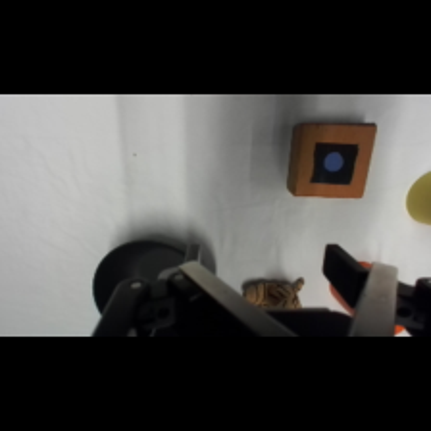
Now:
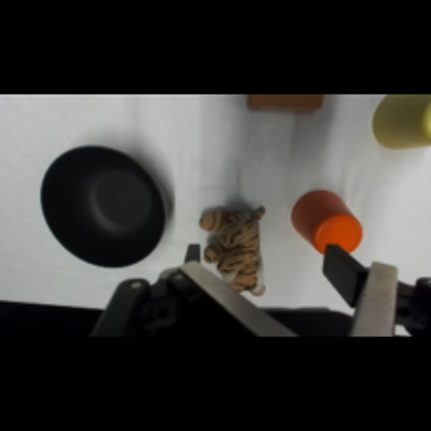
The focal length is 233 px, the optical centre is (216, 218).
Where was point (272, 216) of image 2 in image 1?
[311, 287]
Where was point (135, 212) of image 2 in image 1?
hidden
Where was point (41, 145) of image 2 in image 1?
[86, 227]
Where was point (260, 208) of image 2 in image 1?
[300, 279]
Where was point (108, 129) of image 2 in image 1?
[152, 212]
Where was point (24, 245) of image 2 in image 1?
[63, 317]
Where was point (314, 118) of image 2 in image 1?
[351, 199]
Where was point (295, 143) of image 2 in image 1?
[333, 221]
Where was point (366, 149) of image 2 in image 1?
[401, 225]
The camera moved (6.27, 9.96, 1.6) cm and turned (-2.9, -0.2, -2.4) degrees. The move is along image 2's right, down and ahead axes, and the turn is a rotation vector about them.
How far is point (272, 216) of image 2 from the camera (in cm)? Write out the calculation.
Match in image 1: (311, 287)
Lens distortion: small
Corrected for the turn = (311, 287) rotated by (2.9, 0.2, 2.4) degrees = (308, 278)
Disparity in y = 278 - 216 = 62 px
Pixels from centre = 278 - 218 = 60 px
Depth = (focal length * move down - pixels from centre * move ahead) / disparity = (233 * 9.96 - 60 * 1.6) / 62 = (2320.68 - 96) / 62 = 2224.68 / 62 = 35.9 cm
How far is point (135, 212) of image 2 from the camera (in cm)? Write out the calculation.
Match in image 1: hidden, so can't triangulate
Depth by eye: about 37.8 cm
